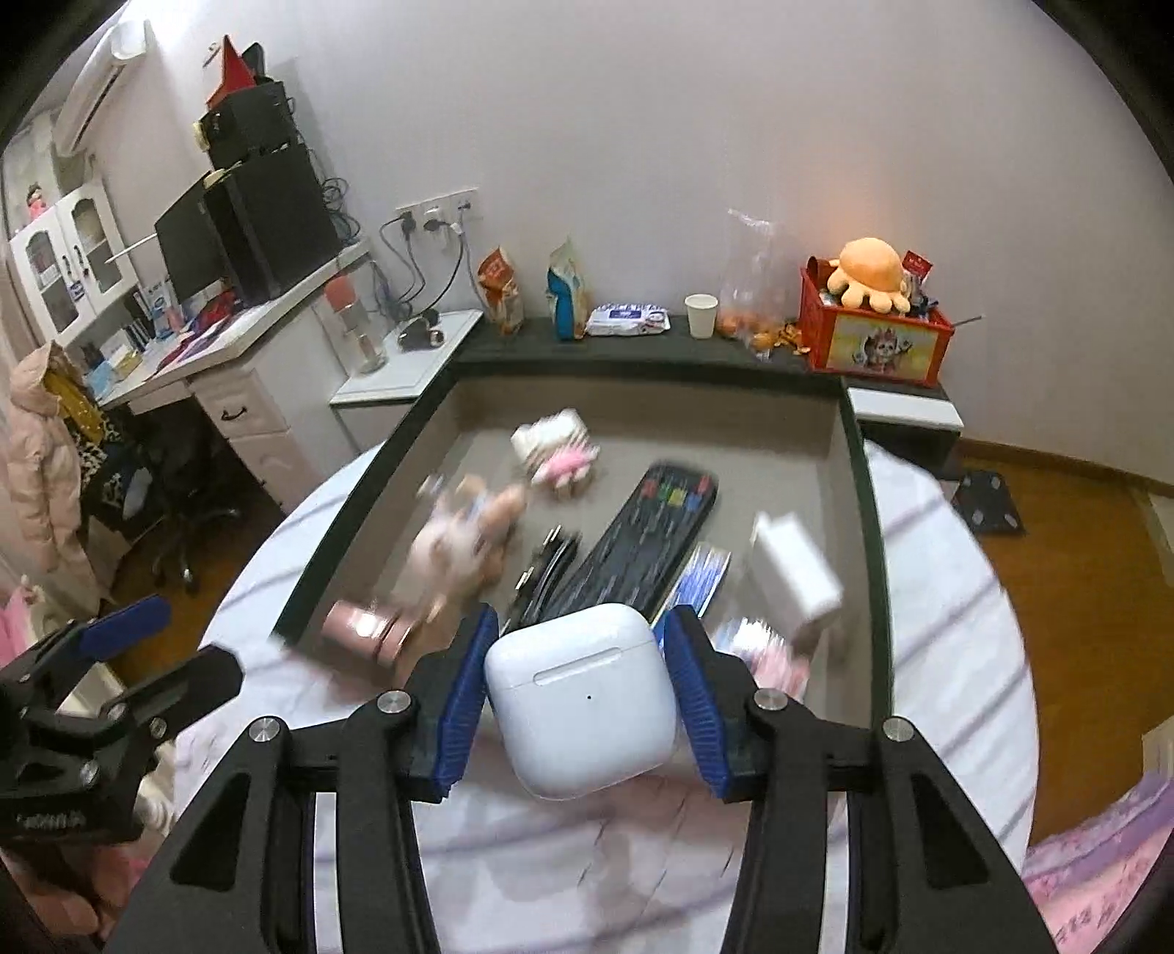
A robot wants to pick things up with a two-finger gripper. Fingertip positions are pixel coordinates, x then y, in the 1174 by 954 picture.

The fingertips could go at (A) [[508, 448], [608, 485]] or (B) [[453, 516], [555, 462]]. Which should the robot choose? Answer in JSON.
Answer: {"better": "A", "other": "finger_hits_object"}

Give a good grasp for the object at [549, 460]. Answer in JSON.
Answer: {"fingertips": [[514, 484], [603, 444]]}

